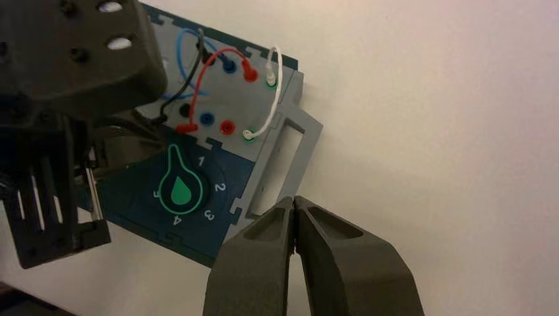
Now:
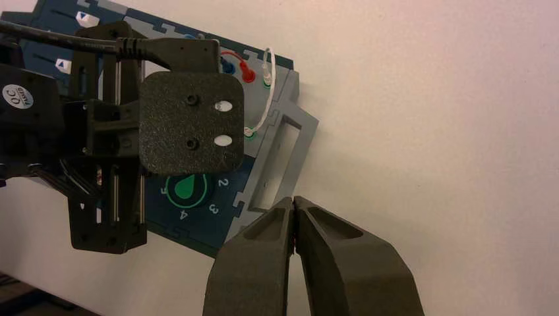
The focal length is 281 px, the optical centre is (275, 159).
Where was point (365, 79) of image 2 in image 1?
[370, 82]
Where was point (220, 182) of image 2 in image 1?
[217, 186]
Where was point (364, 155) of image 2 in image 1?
[367, 161]
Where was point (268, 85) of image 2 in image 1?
[271, 86]
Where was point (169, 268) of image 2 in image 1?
[161, 274]
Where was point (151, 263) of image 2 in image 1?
[142, 267]
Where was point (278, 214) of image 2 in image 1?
on the gripper
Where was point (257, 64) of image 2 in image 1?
[260, 62]
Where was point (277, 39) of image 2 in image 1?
[282, 38]
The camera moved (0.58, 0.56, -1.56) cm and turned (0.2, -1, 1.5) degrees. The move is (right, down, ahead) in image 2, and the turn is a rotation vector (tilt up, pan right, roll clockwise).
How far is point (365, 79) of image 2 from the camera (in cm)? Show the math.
Match in image 1: (370, 82)
Lens distortion: small
Without the rotation = (370, 82) rotated by (-0.2, 1, -1.5) degrees = (373, 80)
Disparity in x = 373 - 365 = 8 px, too small to triangulate
Depth ≈ 36.9 cm
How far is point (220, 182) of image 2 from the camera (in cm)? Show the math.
Match in image 1: (217, 186)
Lens distortion: small
Without the rotation = (217, 186) rotated by (-0.2, 1, -1.5) degrees = (223, 188)
Disparity in y = 188 - 182 = 6 px, too small to triangulate
Depth ≈ 28.6 cm
